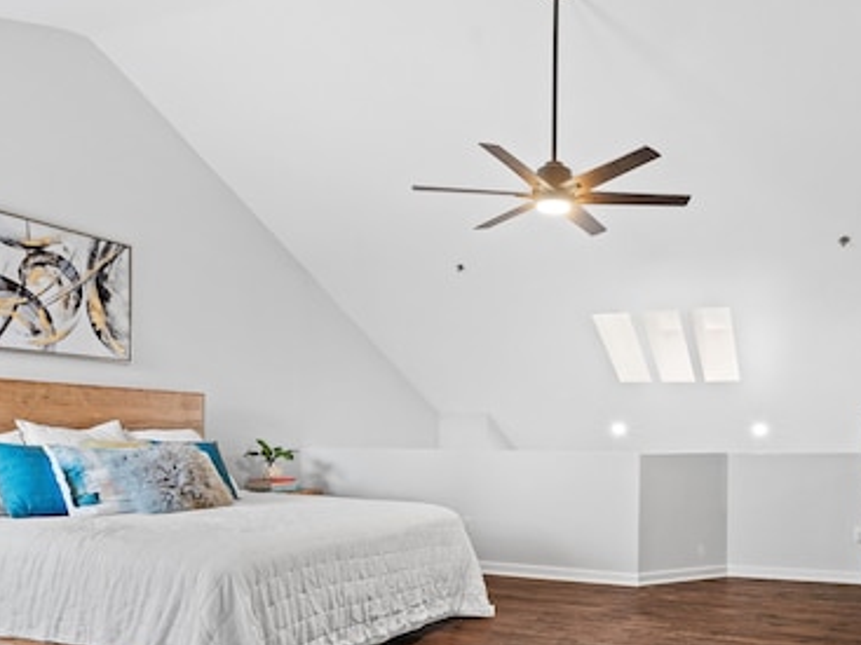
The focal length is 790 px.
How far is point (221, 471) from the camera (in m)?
4.338
